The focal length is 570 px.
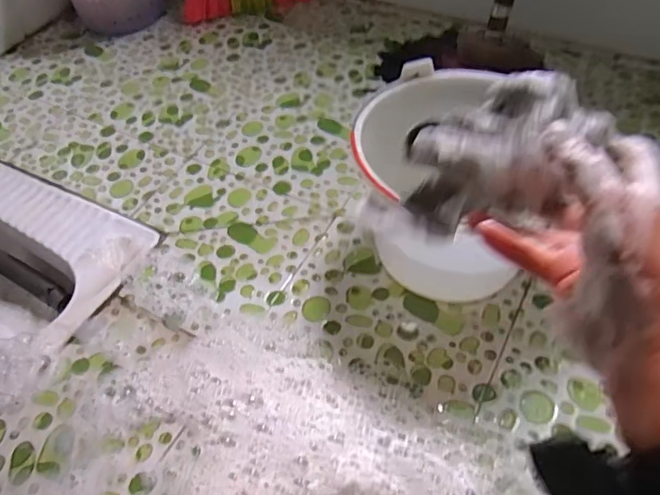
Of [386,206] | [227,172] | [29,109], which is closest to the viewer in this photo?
[386,206]

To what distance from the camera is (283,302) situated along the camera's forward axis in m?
0.81

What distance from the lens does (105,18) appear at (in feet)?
4.06

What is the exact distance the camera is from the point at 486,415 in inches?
27.97

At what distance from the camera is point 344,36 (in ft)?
4.11

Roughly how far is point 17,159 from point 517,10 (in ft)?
3.89

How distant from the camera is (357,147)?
71.5cm

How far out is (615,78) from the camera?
1.15m

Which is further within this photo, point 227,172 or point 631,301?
point 227,172

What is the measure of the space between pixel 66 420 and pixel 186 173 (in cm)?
46.2

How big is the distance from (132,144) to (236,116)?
202 mm

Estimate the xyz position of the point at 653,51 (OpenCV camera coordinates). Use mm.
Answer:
(710, -437, 1342)

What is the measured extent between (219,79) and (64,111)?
1.049ft

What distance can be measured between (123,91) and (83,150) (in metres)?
0.18

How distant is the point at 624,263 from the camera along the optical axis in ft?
0.95

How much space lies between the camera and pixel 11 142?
1.03 metres

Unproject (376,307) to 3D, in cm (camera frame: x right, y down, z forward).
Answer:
(6.2, 8.3, 80.4)

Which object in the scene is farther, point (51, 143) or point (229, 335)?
point (51, 143)

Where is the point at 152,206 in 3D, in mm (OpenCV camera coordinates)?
(-299, -69, 928)

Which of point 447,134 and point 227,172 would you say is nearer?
point 447,134

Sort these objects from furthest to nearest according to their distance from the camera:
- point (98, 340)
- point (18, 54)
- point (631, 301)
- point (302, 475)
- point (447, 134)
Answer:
point (18, 54), point (98, 340), point (302, 475), point (447, 134), point (631, 301)

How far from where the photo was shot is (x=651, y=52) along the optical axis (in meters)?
1.35

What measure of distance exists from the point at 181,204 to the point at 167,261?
12.4 cm
